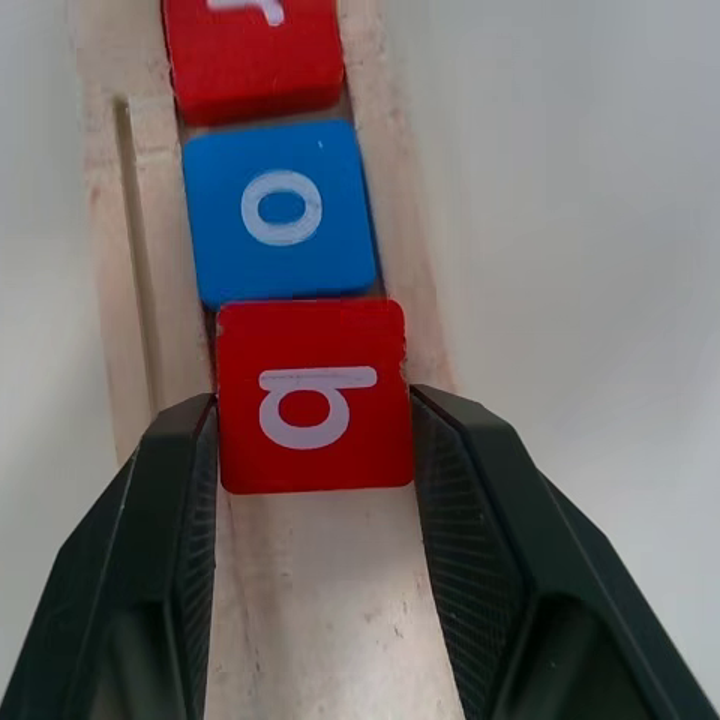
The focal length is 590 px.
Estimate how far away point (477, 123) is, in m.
0.12
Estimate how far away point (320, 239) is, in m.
0.11
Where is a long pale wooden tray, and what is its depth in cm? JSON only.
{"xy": [324, 611], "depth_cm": 10.5}
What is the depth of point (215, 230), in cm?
11.0
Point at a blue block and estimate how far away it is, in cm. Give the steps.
Pixel: (273, 194)
Edge pixels: (191, 224), (367, 204)
Size in pixels = √((367 - 191)² + (224 - 204)²) = 177 px
True size ≈ 3.3 cm
Distance from the camera = focal length · true size / size in pixels = 590 · 3.3 / 177 = 11.0 cm
